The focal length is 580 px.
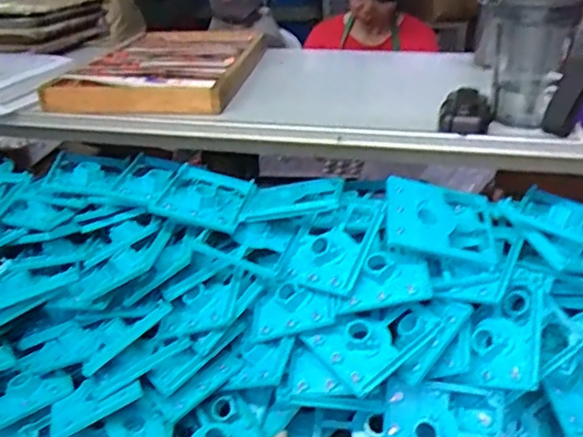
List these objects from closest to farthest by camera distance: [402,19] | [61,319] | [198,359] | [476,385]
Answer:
[476,385] → [198,359] → [61,319] → [402,19]

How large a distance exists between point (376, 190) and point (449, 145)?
151 millimetres

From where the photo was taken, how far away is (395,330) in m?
0.620

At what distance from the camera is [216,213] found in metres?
0.660

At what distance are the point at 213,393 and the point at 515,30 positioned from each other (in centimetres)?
49.3

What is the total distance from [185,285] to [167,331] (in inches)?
2.17

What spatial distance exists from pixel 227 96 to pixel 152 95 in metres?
0.092

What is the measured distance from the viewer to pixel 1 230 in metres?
0.737

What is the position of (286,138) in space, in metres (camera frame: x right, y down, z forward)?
(-0.005, -0.086, 0.625)

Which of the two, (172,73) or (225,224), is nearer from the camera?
(225,224)

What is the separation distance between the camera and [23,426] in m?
0.639

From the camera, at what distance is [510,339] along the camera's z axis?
22.80 inches

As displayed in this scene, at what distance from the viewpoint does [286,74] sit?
0.895 metres

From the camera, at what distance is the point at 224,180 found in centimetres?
74.0

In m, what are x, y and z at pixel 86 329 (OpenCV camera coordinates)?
(-0.243, 0.132, 0.694)

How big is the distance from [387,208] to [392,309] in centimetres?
10.9

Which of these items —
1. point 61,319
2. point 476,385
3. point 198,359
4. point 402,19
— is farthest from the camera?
point 402,19

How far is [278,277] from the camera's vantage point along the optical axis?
65.7 cm

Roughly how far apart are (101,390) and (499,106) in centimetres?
52.8

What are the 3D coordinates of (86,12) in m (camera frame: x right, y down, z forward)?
(-0.356, -0.357, 1.016)

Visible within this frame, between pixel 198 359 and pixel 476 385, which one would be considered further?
pixel 198 359

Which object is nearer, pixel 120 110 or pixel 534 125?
pixel 534 125

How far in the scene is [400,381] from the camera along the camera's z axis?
1.990ft
